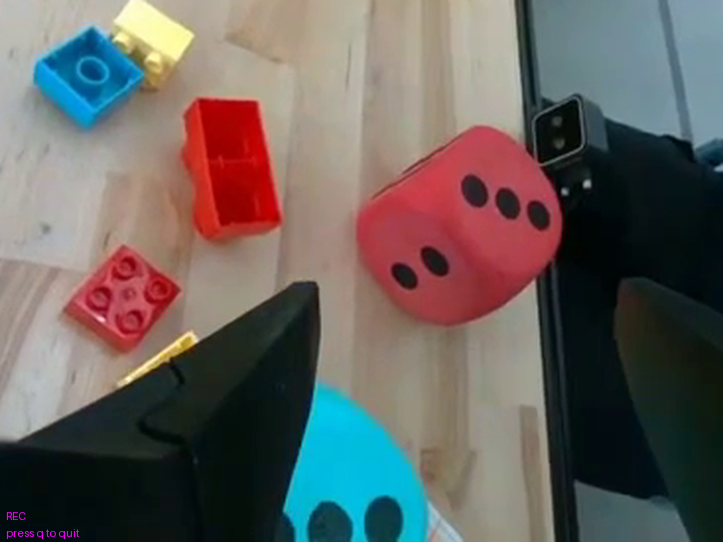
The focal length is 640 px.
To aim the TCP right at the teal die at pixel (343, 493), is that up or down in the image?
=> down
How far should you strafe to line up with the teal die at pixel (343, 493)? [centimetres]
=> 3.7cm to the left
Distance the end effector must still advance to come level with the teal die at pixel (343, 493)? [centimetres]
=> approximately 8.1cm
